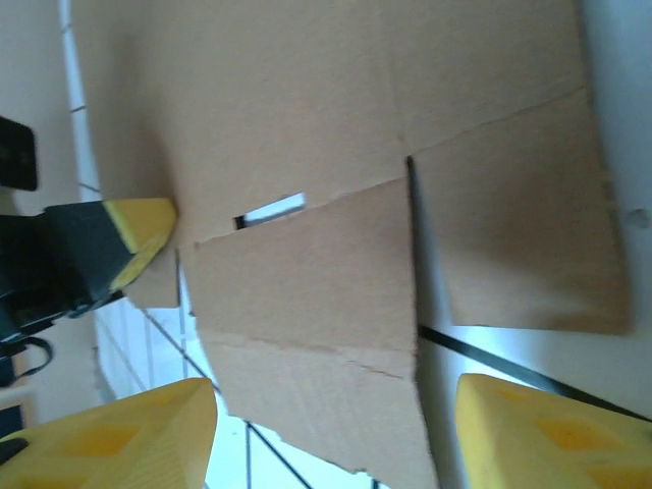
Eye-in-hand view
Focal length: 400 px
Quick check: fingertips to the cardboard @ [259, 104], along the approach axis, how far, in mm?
around 114 mm
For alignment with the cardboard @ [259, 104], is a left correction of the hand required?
yes
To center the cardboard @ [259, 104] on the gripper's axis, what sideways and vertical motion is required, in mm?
left by 31 mm and up by 51 mm
